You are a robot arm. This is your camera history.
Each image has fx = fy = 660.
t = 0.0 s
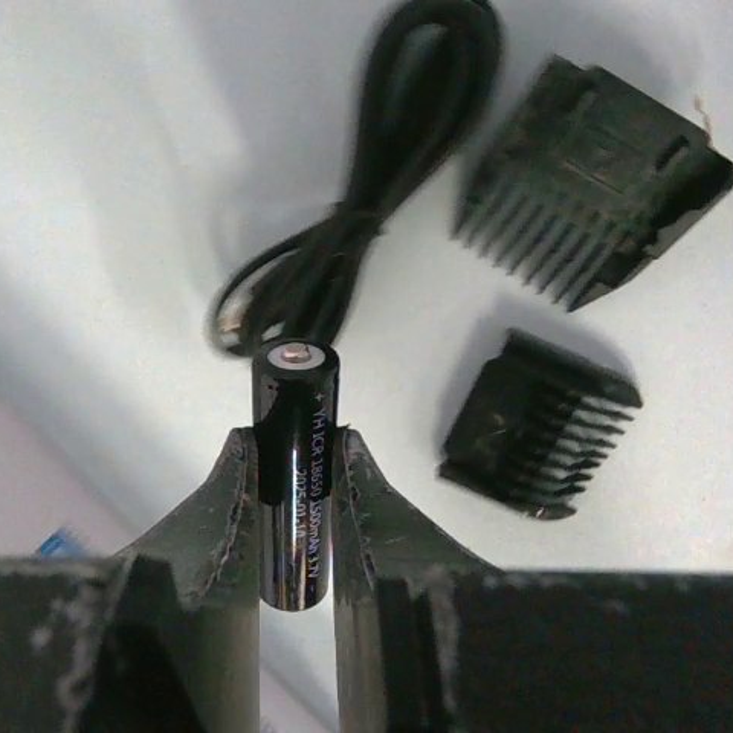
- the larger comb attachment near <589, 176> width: 0.049 meters
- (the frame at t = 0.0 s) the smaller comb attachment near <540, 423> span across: 0.045 meters
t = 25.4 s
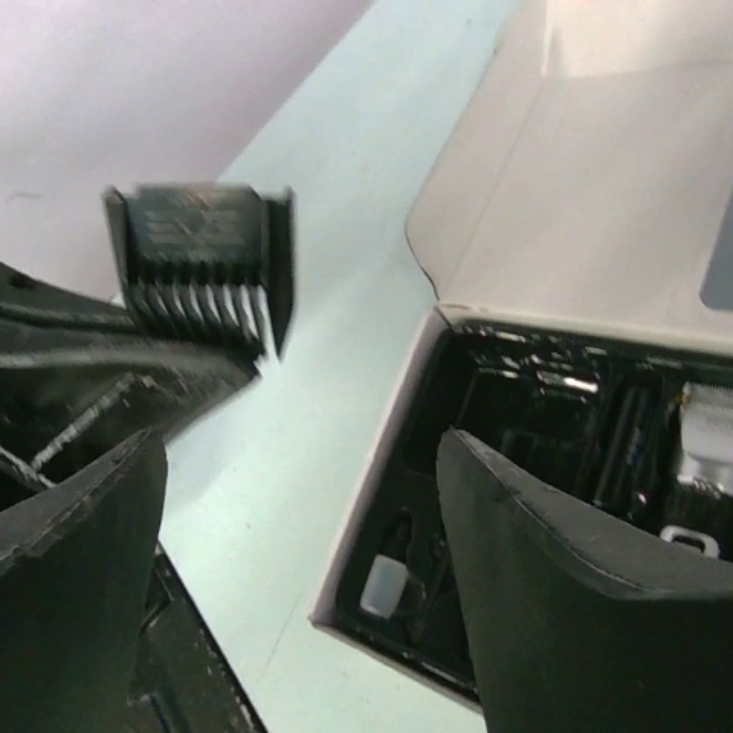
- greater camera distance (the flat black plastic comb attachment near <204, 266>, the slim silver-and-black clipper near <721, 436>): the slim silver-and-black clipper
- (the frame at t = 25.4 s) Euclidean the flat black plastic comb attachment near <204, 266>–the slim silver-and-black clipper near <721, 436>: 0.280 meters
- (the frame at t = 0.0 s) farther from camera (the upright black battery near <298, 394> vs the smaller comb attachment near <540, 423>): the smaller comb attachment
